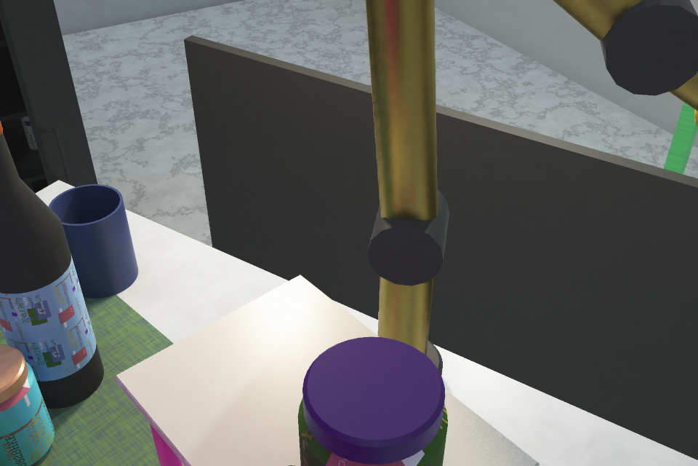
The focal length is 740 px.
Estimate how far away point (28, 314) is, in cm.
64.7
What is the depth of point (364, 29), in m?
3.537
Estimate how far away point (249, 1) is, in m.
3.835
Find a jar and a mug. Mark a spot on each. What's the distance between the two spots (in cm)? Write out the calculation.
Jar: pixel (372, 406), depth ≈ 30.5 cm
Mug: pixel (97, 239), depth ≈ 80.3 cm
Difference across the image ≈ 29.0 cm
Depth difference = 80.3 − 30.5 = 49.8 cm
Distance = √(difference across the image² + depth difference²) = √(29.0² + 49.8²) = 57.6 cm
